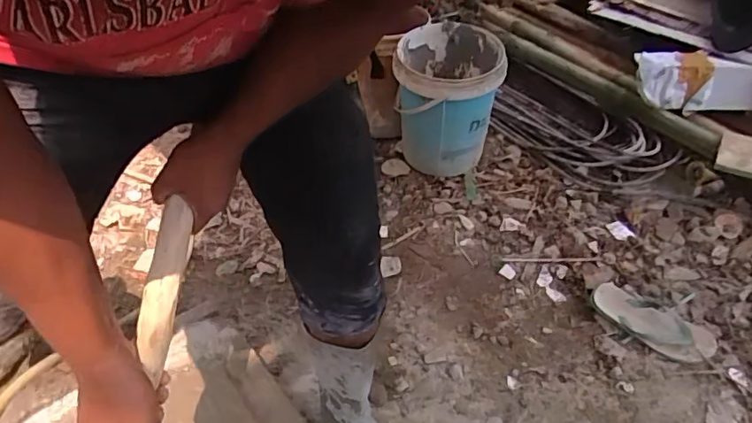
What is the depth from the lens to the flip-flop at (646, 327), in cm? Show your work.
Opposite edges: (592, 291), (711, 357)
True size parallel to the image plane ~ 31.2 cm
Size in pixels = sqrt((711 - 592)**2 + (357 - 291)**2) = 136 px
Focal length ~ 530 px
Distance from the camera = focal length * true size / size in pixels = 530 * 31.2 / 136 = 121.6 cm
